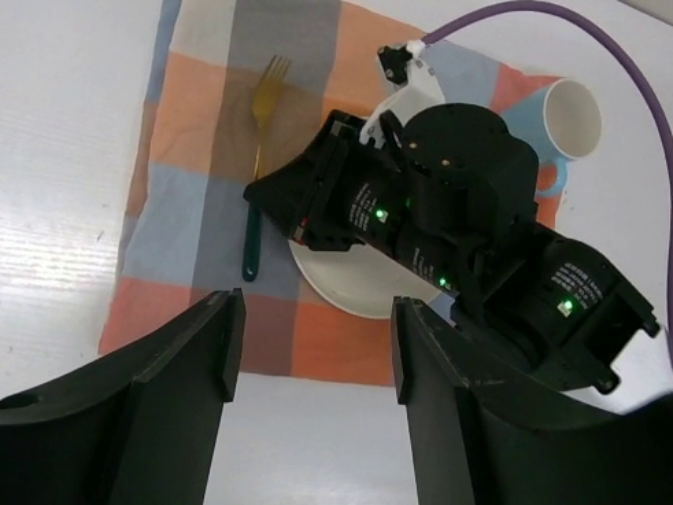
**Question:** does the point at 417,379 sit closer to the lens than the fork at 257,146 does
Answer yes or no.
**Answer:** Yes.

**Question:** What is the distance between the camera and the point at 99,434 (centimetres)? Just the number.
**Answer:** 7.0

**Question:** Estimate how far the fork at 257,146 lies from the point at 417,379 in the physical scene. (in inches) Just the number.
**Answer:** 16.3

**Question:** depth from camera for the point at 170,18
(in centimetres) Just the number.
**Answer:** 47.7

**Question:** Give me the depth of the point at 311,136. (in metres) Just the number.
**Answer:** 0.522

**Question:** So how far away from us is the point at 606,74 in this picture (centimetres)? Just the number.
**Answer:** 70.1

